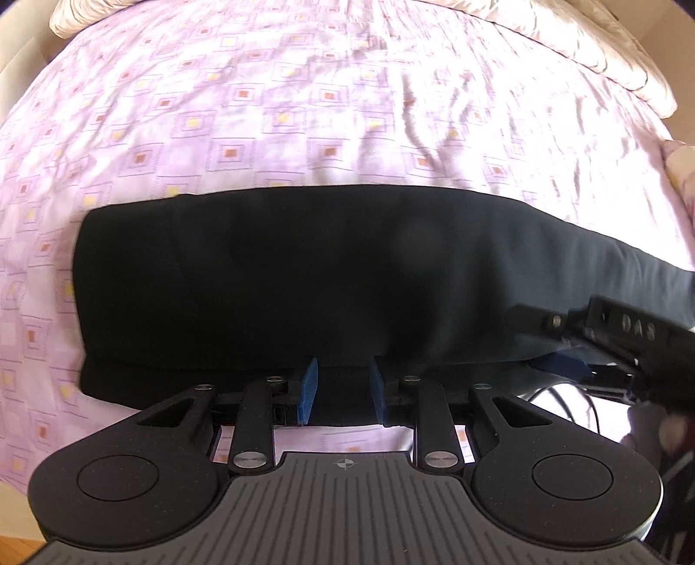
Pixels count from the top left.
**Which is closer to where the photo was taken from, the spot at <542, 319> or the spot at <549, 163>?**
the spot at <542, 319>

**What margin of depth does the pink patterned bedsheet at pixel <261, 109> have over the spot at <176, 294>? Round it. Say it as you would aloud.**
eight centimetres

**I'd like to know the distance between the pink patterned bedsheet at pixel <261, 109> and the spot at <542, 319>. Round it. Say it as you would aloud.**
twenty-nine centimetres

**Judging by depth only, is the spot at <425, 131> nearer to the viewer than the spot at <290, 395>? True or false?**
false

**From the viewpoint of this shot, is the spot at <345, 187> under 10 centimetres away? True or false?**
false

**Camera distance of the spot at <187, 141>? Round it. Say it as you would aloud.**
twenty-five centimetres

